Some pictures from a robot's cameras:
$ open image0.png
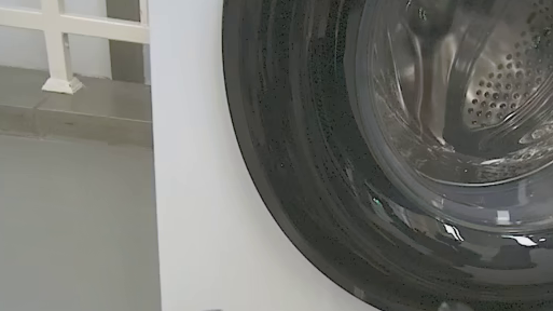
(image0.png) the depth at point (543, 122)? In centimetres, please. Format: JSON {"value_cm": 46.3}
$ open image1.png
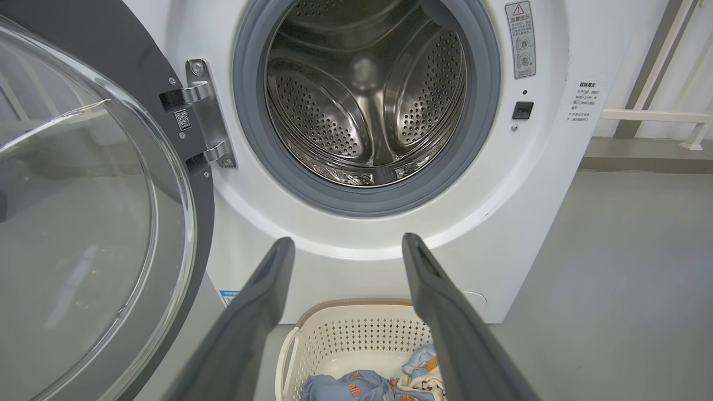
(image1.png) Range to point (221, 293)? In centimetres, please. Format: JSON {"value_cm": 52.1}
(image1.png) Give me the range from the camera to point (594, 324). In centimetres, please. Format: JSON {"value_cm": 56.6}
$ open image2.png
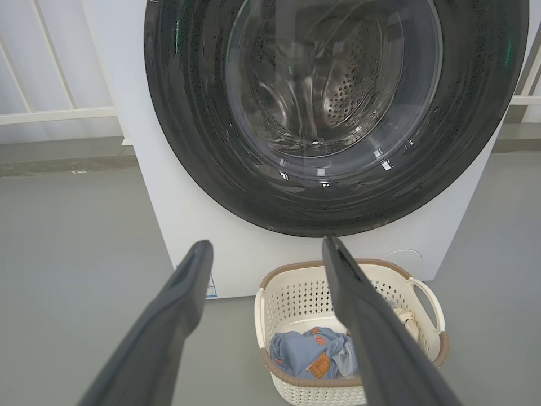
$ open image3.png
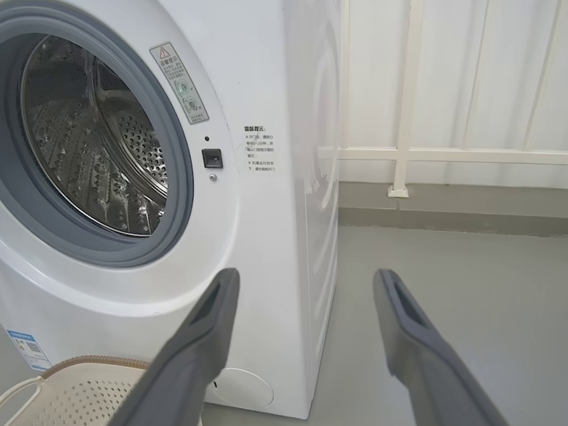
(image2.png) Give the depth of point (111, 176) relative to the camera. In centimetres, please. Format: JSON {"value_cm": 115.8}
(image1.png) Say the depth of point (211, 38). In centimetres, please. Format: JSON {"value_cm": 28.7}
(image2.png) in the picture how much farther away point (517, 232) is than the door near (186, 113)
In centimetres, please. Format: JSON {"value_cm": 42.0}
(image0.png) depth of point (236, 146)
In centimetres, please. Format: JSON {"value_cm": 42.9}
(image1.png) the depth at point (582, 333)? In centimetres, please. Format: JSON {"value_cm": 55.1}
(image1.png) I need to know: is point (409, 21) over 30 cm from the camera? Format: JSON {"value": true}
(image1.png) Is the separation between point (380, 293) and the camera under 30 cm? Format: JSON {"value": false}
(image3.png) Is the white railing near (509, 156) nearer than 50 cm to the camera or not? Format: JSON {"value": false}
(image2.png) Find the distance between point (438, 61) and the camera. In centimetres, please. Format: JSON {"value_cm": 36.2}
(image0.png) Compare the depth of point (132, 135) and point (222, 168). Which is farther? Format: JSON {"value": "point (132, 135)"}
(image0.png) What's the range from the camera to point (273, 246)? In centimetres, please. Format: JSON {"value_cm": 47.0}
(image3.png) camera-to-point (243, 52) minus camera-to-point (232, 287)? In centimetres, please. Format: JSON {"value_cm": 21.0}
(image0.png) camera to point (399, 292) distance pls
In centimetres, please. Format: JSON {"value_cm": 45.6}
